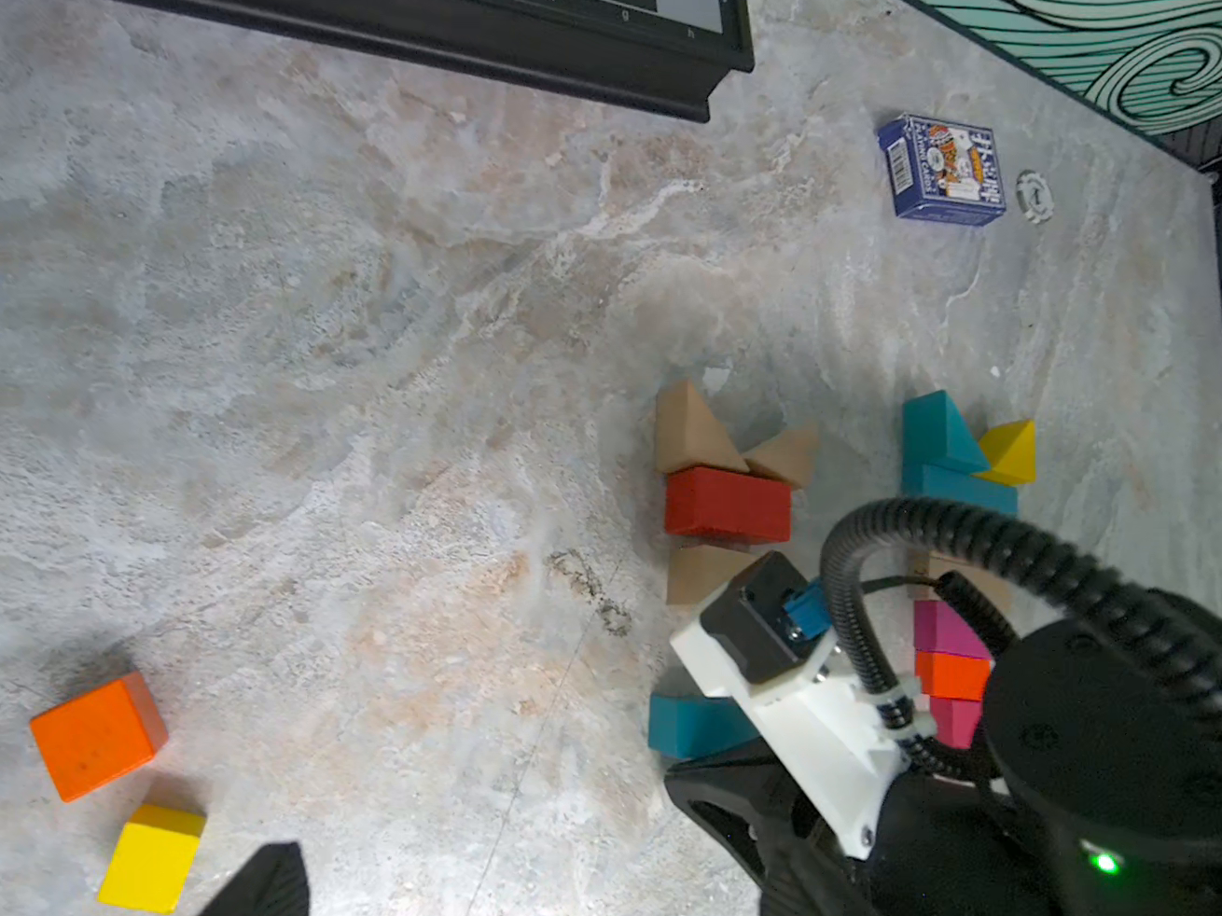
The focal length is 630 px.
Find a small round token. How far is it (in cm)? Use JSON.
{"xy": [1034, 198], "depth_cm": 48.7}
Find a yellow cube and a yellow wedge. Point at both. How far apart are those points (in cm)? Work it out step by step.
Yellow cube: at (152, 860), depth ~ 21.9 cm
Yellow wedge: at (1010, 451), depth ~ 40.1 cm
Difference in the image plane ~ 46.5 cm
Depth difference = 40.1 - 21.9 = 18.2 cm
Straight-line distance = sqrt(difference in the image plane**2 + depth difference**2) = sqrt(46.5**2 + 18.2**2) = 49.9 cm
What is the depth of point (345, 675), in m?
0.270
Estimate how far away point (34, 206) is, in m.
0.249
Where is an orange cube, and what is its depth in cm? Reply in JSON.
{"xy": [99, 734], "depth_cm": 21.3}
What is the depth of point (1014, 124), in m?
0.488
